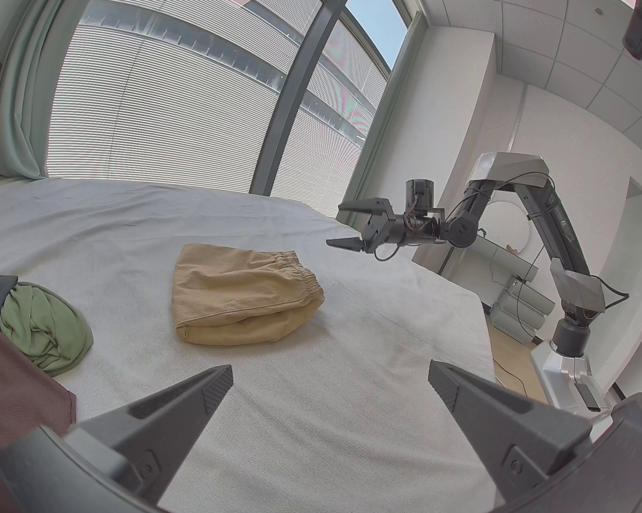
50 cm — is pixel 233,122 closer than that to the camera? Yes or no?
no
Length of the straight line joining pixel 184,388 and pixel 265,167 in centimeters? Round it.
153 cm
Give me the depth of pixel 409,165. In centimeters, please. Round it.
185 cm
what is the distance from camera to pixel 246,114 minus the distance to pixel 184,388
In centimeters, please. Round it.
109 cm
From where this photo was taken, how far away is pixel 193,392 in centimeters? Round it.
6 cm
